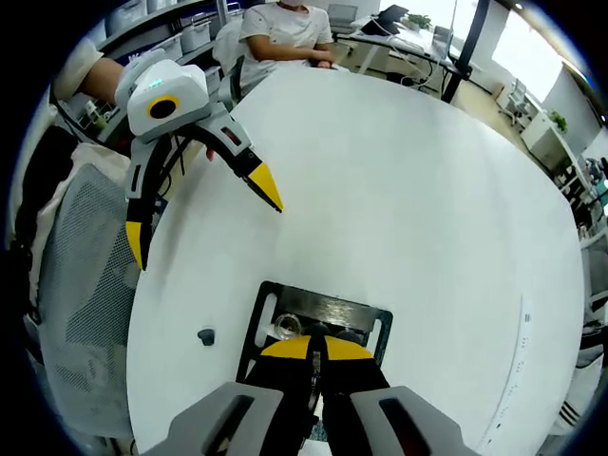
1. From this vantage point, how far off is the vise at pixel column 329, row 309?
About 6.1 in from the camera.
2. How far from the camera would you say the vial at pixel column 284, row 326 is?
Depth: 5.8 in.
3. Can you tell how far point column 427, row 334 is from the camera?
Around 7.2 in.
